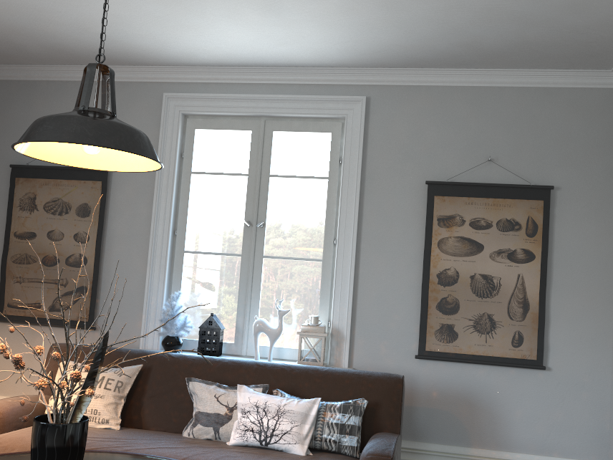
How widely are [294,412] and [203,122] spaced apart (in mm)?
2224

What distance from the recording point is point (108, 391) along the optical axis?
353 cm

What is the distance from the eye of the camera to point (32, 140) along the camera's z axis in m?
2.05

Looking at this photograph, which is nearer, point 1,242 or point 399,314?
point 399,314

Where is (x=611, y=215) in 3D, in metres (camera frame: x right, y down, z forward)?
(1.88, -0.09, 3.86)

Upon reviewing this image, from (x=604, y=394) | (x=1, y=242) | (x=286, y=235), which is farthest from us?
(x=1, y=242)

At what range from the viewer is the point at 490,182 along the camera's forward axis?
403 cm

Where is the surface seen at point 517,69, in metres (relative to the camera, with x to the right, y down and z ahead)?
(1.33, -1.01, 3.99)

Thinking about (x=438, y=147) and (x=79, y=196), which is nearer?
(x=438, y=147)

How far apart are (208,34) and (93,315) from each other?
81.2 inches

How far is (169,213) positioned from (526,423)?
8.88ft

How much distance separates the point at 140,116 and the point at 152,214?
725mm

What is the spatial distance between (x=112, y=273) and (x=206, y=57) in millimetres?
1623

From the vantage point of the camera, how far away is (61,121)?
6.83ft

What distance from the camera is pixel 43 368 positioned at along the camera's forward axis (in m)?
2.17

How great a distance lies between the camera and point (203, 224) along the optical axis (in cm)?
444

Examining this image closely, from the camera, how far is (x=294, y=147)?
4365 mm

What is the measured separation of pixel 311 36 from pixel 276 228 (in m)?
1.29

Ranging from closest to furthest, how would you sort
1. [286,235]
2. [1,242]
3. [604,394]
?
[604,394] < [286,235] < [1,242]

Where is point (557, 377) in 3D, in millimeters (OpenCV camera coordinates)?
(1536, 901, 3825)

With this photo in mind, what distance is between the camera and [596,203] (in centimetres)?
389

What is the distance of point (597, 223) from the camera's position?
3.87m
